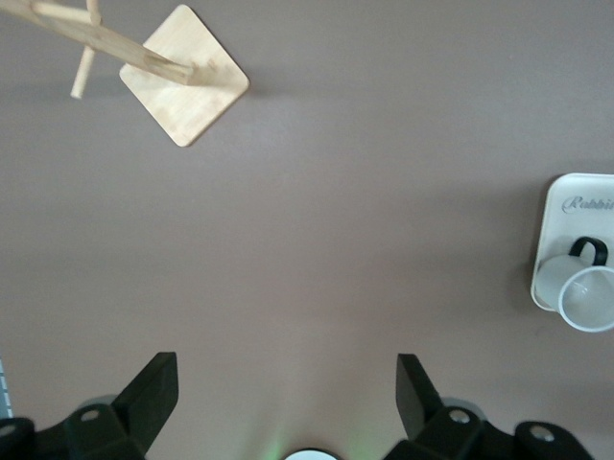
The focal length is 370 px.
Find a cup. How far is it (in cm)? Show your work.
Pixel: (578, 291)
Opposite edges: (574, 242), (574, 327)
Apparent span = 327 − 242 = 85 px
Real span ≈ 13.0 cm
Distance from the camera = focal length × real span ÷ apparent span = 370 × 13.0 ÷ 85 = 56.6 cm
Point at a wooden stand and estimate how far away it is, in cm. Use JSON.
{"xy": [193, 101], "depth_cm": 60.2}
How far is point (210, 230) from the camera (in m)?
0.651
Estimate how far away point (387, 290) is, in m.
0.635
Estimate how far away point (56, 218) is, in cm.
68.2
